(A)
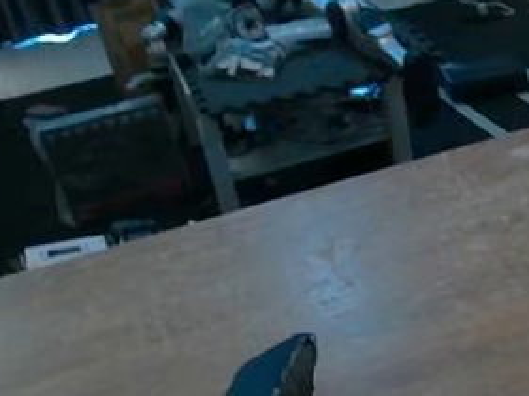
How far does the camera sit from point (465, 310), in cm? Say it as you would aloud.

Thirty-seven centimetres

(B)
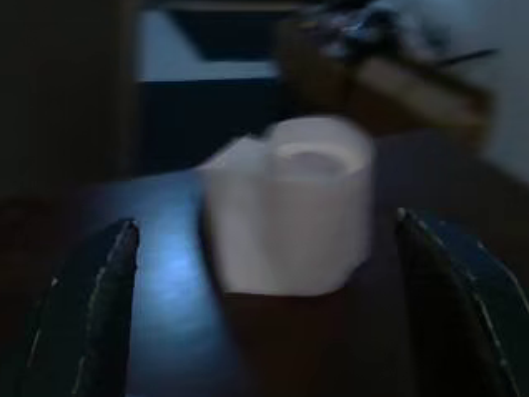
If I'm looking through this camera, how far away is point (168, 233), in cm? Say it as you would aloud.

Fifty-three centimetres

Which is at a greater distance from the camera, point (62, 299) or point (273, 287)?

Point (273, 287)

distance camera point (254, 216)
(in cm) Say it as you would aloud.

Forty-six centimetres

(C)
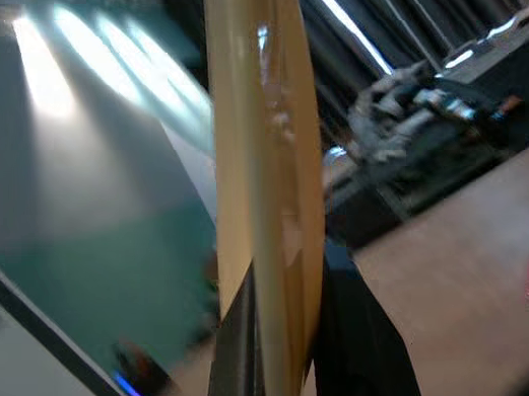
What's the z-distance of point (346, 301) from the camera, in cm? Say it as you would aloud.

Eight centimetres

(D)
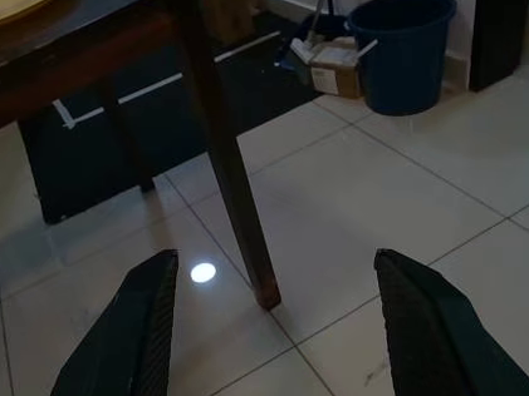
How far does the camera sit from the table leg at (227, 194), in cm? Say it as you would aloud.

Eighty-eight centimetres

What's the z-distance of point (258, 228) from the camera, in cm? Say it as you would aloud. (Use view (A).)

Forty-nine centimetres

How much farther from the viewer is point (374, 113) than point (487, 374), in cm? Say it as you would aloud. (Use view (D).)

One hundred fifty centimetres

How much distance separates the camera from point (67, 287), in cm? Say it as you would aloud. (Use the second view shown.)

Nine centimetres

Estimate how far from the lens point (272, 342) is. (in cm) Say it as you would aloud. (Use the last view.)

One hundred two centimetres

